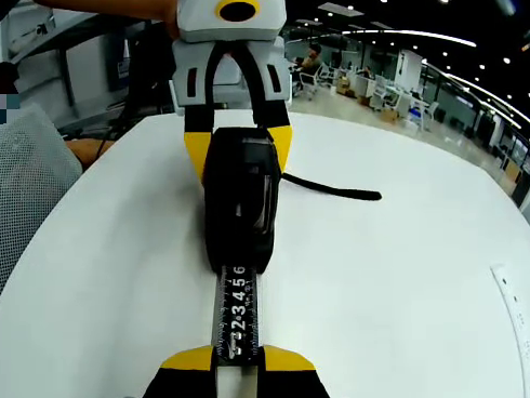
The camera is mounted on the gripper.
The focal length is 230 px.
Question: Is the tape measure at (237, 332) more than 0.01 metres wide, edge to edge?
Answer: Yes

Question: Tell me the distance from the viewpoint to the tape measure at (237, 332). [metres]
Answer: 0.121

